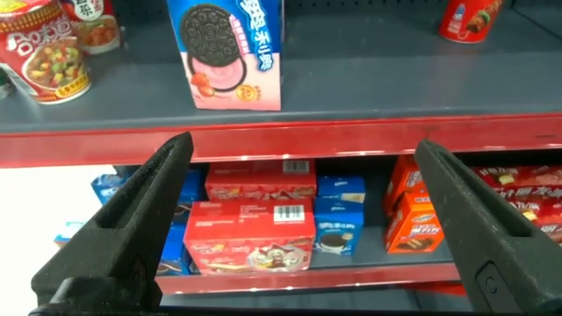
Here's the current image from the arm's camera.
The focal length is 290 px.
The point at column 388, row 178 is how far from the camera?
~76.8 centimeters.
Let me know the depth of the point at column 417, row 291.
~96.3 centimeters.
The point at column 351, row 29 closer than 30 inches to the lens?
Yes.
